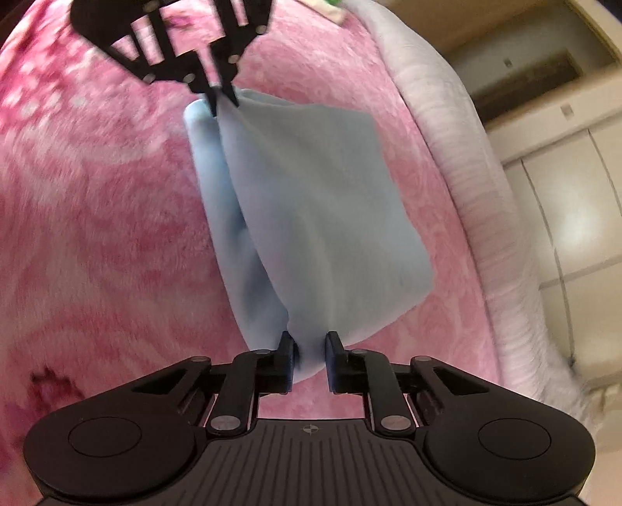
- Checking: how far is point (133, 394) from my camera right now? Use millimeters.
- 60 mm
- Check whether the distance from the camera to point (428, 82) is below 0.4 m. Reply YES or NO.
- NO
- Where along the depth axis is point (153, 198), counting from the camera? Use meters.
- 0.19 m
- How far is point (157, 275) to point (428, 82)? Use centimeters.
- 83 cm
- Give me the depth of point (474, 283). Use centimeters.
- 61 cm
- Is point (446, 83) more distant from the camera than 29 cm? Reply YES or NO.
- YES
